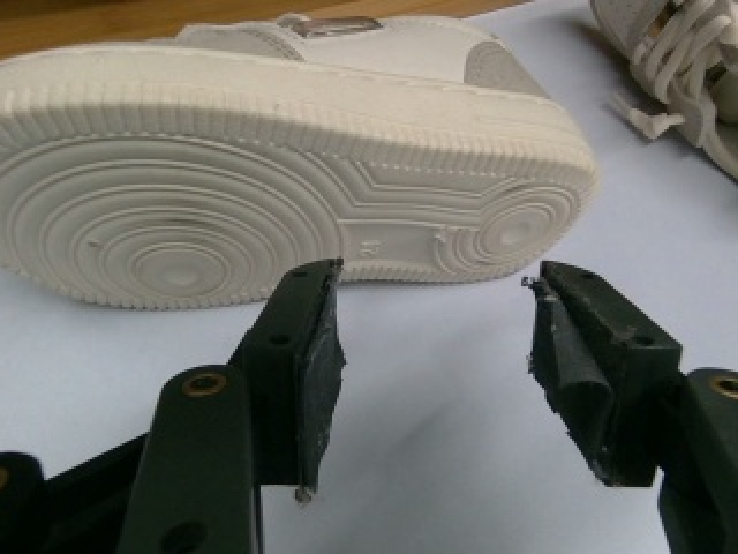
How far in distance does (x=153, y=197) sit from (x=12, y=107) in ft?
0.095

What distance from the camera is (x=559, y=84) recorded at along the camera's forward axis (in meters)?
0.242

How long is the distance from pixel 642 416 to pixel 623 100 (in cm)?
20.1

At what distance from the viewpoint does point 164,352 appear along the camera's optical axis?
14.4 cm

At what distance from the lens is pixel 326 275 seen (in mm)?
96

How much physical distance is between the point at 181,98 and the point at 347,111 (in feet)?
0.108

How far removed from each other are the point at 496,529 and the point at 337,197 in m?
0.092

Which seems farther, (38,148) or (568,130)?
(568,130)

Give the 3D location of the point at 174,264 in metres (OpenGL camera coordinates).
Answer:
(-0.050, 0.003, -0.133)

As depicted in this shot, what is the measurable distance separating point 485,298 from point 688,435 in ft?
0.333

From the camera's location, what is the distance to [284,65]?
0.353 ft

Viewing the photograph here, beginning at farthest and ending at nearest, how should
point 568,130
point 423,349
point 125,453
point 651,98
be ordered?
1. point 651,98
2. point 423,349
3. point 568,130
4. point 125,453

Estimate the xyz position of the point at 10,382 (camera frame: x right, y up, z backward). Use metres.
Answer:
(-0.094, -0.028, -0.136)

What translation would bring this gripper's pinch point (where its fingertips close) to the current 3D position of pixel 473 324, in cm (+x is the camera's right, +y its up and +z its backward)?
(1.8, -0.8, -4.6)

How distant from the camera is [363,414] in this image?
0.139 metres

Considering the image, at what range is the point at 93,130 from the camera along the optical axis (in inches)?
3.92

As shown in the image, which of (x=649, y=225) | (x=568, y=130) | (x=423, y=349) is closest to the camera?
(x=568, y=130)

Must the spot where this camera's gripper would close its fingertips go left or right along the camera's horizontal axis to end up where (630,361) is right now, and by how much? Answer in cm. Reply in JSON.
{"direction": "right", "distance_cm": 2.2}

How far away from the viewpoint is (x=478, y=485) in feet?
0.428

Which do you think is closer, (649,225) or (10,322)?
(10,322)

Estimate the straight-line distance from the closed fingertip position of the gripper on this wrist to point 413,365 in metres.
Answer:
0.041

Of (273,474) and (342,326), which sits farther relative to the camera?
(342,326)

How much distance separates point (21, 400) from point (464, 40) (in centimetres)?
15.3

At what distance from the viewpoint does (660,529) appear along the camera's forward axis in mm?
127

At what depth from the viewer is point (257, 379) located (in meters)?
0.074

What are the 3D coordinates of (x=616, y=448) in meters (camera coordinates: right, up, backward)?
(0.039, -0.027, -0.076)

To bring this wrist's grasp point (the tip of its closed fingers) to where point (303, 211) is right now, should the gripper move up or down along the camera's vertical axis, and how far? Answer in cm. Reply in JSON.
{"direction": "up", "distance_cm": 2.4}
